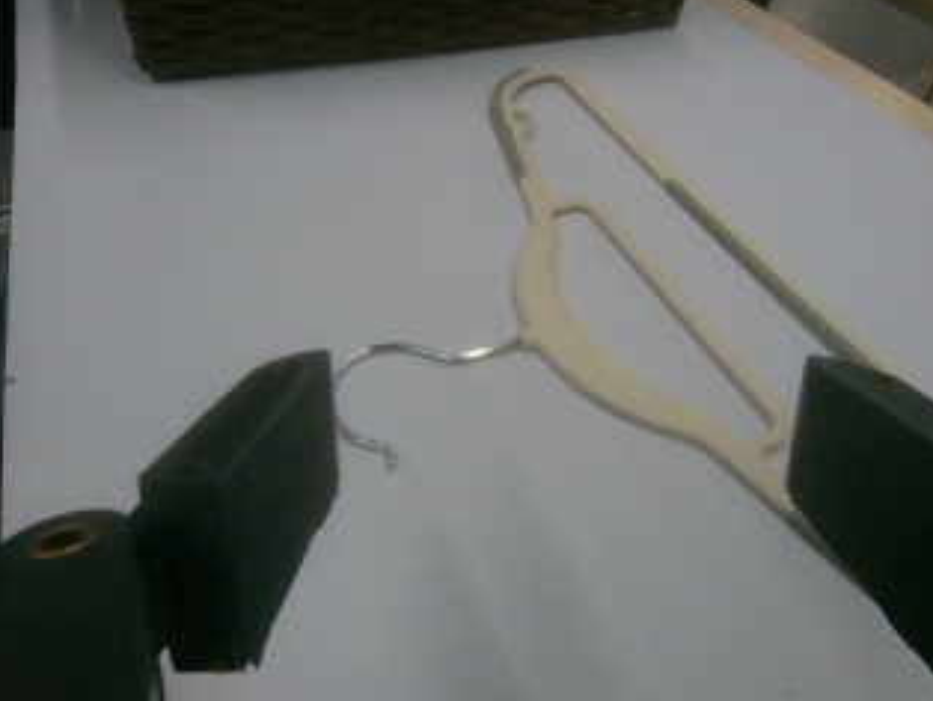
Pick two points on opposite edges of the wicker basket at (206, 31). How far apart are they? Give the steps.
Real size ≈ 29.8 cm
Edges: (132, 34), (598, 34)
Size in pixels = 598 - 132 = 466 px
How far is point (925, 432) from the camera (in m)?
0.07
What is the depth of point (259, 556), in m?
0.07
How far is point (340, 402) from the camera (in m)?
0.23
